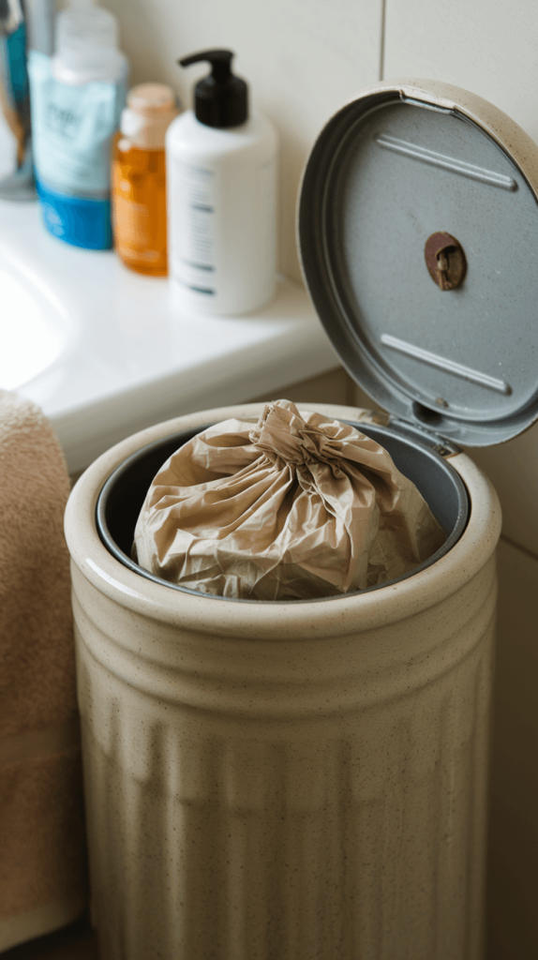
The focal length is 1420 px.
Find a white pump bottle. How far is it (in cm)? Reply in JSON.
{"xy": [221, 196], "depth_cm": 93.2}
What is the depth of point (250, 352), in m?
0.938
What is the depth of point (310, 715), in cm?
68.3
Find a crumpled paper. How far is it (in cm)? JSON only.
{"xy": [283, 510], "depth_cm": 72.8}
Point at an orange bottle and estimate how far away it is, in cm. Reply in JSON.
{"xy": [141, 180], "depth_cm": 101.0}
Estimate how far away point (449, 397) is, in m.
0.819
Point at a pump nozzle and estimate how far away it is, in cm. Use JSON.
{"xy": [218, 90], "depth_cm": 91.2}
